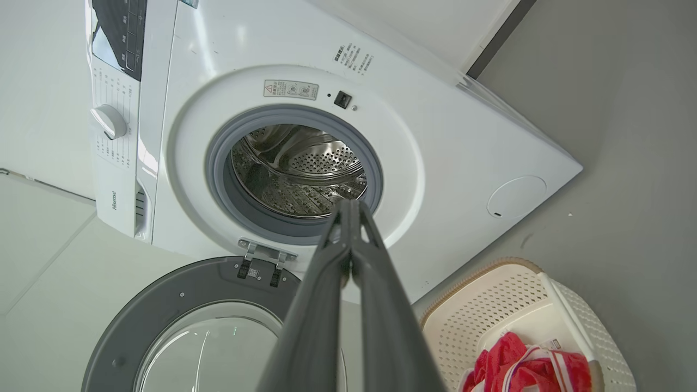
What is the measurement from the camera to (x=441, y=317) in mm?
559

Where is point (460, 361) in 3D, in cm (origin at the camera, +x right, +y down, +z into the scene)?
(23.4, 34.6, 54.5)

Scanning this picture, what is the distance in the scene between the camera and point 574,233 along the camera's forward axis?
1.622 feet

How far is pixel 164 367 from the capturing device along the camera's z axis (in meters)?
0.495

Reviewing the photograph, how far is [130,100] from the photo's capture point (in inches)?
16.43

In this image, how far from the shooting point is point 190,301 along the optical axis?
0.541 metres

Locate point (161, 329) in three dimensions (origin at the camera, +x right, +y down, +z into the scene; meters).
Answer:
(-0.355, 0.263, 0.511)

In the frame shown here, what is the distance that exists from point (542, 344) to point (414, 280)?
11.85 inches

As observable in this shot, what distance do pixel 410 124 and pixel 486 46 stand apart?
0.672m

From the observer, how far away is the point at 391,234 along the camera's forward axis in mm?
613

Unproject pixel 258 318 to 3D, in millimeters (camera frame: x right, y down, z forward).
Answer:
(-187, 268, 574)

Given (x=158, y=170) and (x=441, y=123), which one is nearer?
(x=441, y=123)

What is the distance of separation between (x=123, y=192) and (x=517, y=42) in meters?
1.119

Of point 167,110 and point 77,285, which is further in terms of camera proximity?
point 77,285

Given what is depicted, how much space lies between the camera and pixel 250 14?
0.338 meters

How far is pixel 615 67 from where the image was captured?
52.3 centimetres

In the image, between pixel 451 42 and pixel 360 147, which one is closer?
pixel 360 147

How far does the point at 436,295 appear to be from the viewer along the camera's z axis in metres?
0.747

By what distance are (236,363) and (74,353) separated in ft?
2.670

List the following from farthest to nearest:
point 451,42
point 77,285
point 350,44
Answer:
point 77,285 > point 451,42 > point 350,44

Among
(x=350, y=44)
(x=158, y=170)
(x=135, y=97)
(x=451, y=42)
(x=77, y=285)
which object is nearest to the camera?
(x=350, y=44)

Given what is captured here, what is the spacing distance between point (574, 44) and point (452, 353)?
0.771 m

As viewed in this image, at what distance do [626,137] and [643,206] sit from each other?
0.137 meters
